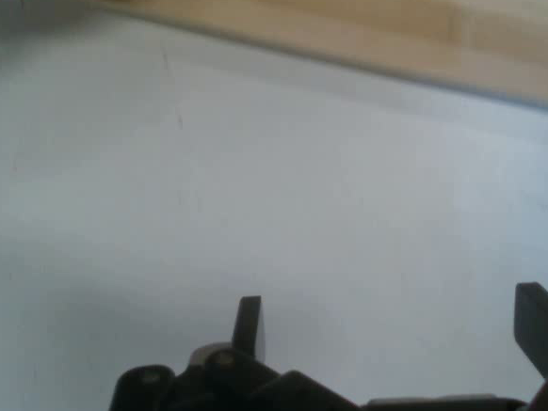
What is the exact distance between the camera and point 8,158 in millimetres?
365

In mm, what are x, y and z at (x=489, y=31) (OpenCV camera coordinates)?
(132, -107, 351)

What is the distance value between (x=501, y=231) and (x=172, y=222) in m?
0.208

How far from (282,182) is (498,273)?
0.485 feet

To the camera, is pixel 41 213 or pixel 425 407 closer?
pixel 425 407

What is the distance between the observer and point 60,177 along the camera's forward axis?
365 millimetres

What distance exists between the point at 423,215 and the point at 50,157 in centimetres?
23.8

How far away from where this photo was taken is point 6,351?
37.1cm

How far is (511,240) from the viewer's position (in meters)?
0.359

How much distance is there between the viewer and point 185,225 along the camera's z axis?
0.364 metres

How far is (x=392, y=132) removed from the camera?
0.358 meters

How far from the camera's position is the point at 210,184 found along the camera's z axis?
0.363 m

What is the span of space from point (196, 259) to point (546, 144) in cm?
23.1

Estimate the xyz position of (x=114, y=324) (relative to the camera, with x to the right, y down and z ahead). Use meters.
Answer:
(-0.102, 0.077, 0.368)

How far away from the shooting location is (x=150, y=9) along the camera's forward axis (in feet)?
1.171

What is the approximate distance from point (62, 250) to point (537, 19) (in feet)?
1.077

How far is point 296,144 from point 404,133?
0.224 feet

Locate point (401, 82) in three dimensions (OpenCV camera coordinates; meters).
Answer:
(0.080, -0.077, 0.356)

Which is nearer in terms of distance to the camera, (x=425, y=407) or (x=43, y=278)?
(x=425, y=407)

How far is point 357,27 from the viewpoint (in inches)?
13.92

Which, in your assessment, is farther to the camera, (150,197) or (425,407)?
(150,197)
